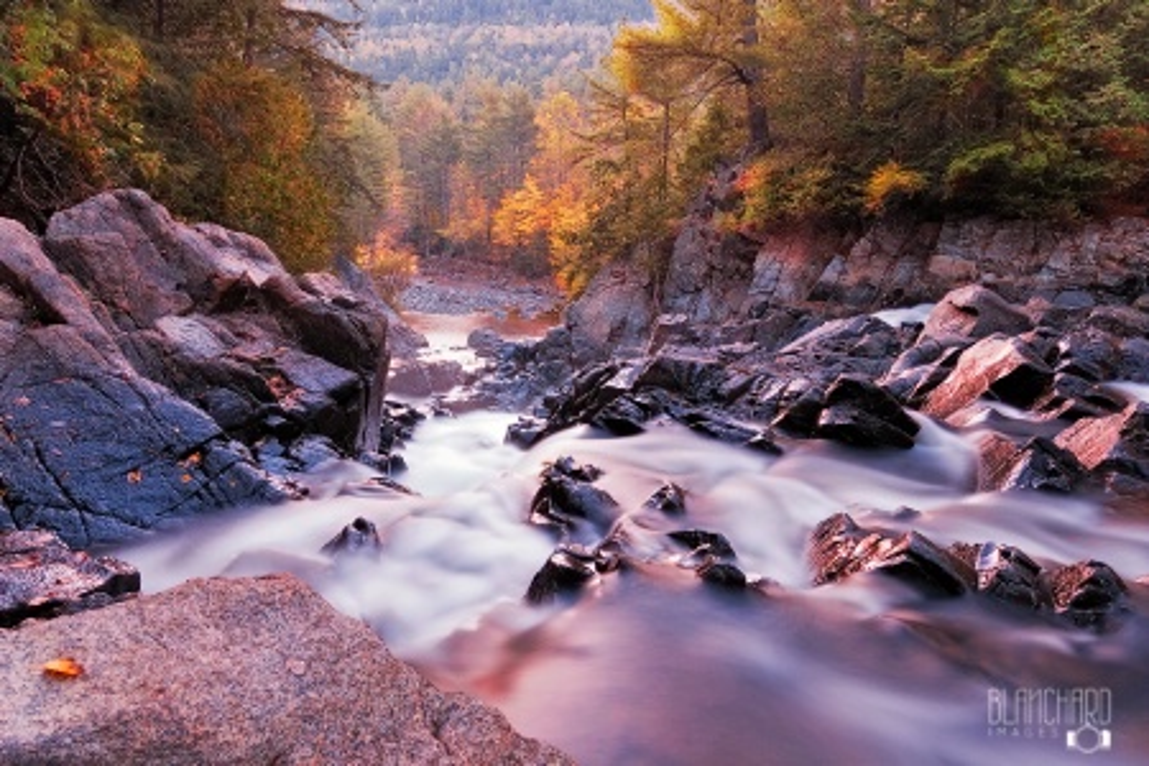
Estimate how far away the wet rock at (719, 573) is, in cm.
547.3
